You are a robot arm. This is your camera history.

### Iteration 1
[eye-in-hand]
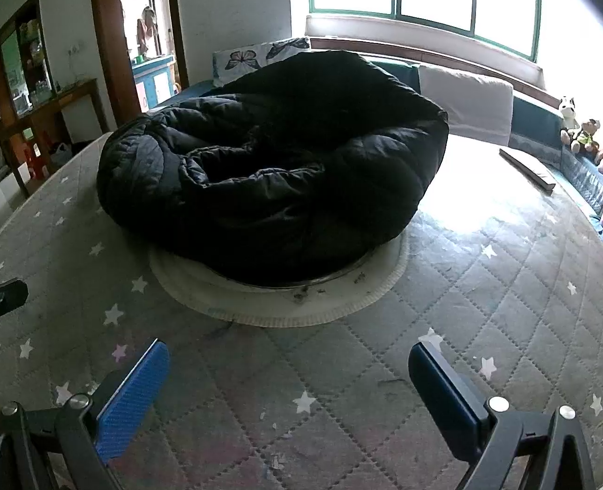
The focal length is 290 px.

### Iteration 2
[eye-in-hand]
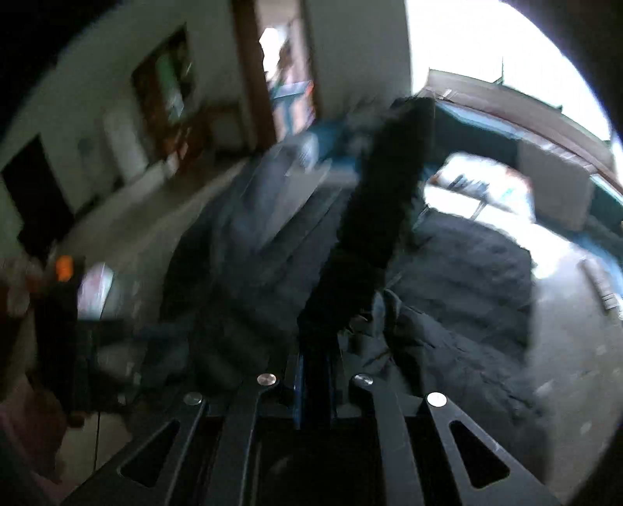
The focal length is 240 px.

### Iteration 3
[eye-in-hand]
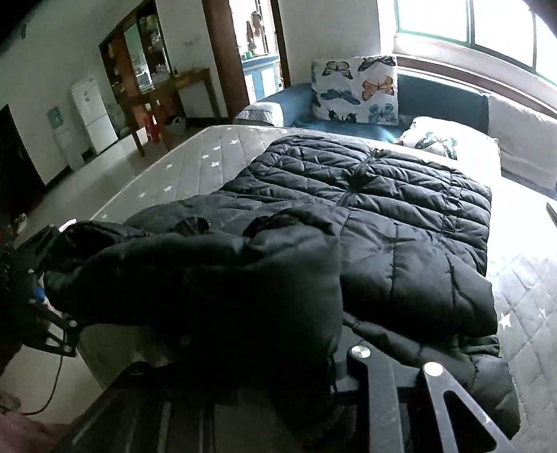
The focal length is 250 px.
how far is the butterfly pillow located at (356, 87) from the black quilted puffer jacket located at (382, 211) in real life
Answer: Measured in 3D, the distance from the black quilted puffer jacket located at (382, 211) to the butterfly pillow located at (356, 87) is 151 centimetres.
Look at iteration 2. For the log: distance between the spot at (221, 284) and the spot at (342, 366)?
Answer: Taking depth into account, the spot at (221, 284) and the spot at (342, 366) are 29 centimetres apart.
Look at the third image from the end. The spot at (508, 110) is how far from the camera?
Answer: From the lens, the spot at (508, 110) is about 129 centimetres away.
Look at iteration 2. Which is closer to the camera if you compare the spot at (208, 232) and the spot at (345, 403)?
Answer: Between the spot at (345, 403) and the spot at (208, 232), the nearer to the camera turns out to be the spot at (345, 403).
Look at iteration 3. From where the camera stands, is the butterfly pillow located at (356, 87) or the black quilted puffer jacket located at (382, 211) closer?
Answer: Depth-wise, of the butterfly pillow located at (356, 87) and the black quilted puffer jacket located at (382, 211), the nearer is the black quilted puffer jacket.
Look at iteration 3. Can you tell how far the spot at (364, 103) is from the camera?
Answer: The range from the camera to the spot at (364, 103) is 143 centimetres.
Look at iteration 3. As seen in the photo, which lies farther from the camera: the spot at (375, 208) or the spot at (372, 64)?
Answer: Between the spot at (375, 208) and the spot at (372, 64), the object deeper in the scene is the spot at (372, 64).
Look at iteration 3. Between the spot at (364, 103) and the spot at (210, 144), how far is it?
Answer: Between the spot at (210, 144) and the spot at (364, 103), the distance is 128 centimetres.
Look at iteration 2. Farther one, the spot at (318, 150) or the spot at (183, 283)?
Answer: Out of the spot at (318, 150) and the spot at (183, 283), the one further from the camera is the spot at (318, 150).
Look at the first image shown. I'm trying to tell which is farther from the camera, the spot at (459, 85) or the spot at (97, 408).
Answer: Of the spot at (459, 85) and the spot at (97, 408), the more distant from the viewpoint is the spot at (459, 85).
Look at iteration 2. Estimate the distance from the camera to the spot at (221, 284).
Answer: The spot at (221, 284) is at a depth of 33 centimetres.
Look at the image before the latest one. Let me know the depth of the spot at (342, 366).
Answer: Relative to the camera, the spot at (342, 366) sits at a depth of 8 centimetres.
